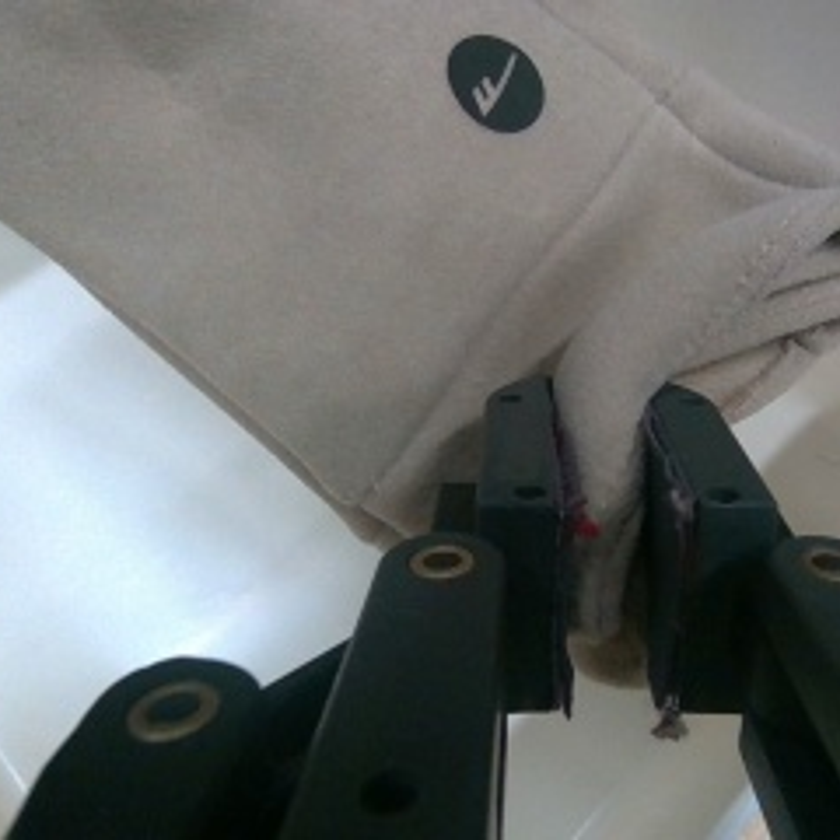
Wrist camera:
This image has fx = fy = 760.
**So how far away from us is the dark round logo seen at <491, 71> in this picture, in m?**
Around 0.138 m.

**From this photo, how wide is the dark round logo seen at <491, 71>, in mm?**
Close to 20 mm.

